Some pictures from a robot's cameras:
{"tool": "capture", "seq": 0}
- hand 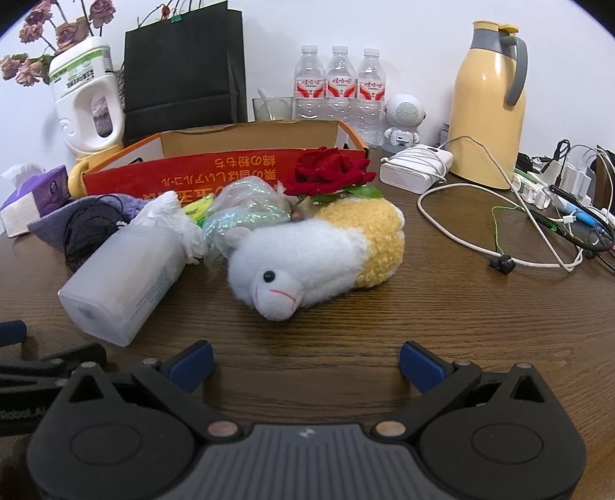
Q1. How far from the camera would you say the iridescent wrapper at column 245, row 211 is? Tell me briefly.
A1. Around 0.192 metres.

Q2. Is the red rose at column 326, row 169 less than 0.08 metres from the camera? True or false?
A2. False

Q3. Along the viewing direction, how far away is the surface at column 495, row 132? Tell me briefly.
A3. Around 0.347 metres.

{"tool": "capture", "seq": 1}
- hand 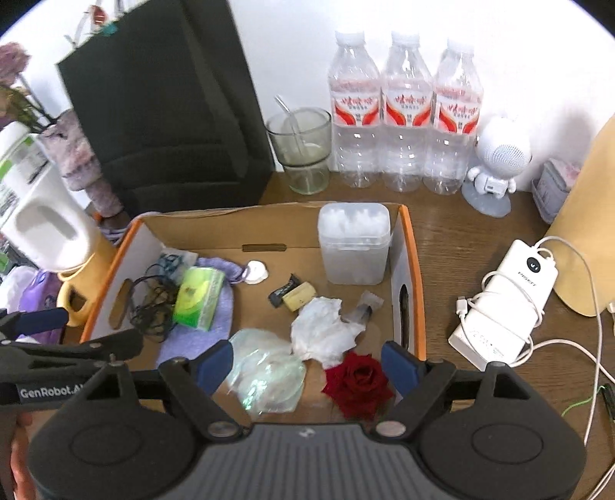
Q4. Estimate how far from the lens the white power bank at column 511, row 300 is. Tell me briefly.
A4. Close to 0.230 metres.

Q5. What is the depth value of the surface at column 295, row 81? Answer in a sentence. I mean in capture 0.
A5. The surface at column 295, row 81 sits about 0.474 metres away.

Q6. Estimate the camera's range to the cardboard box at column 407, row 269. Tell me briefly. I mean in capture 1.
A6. About 0.243 metres.

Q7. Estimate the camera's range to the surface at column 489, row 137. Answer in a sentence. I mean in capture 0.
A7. It's roughly 0.357 metres from the lens.

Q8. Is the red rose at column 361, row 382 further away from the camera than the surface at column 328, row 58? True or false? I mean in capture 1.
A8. False

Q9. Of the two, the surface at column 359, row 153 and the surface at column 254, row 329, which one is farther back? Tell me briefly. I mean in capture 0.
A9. Probably the surface at column 359, row 153.

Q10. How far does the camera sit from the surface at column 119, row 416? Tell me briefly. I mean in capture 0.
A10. Roughly 0.051 metres from the viewpoint.

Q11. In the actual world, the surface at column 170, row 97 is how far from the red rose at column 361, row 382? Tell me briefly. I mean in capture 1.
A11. Around 0.349 metres, point to point.

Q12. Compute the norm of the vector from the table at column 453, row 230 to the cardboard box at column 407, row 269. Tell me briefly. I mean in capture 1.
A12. Straight line: 0.147 metres.

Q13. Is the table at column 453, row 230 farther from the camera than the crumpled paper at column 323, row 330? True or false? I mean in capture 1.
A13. True

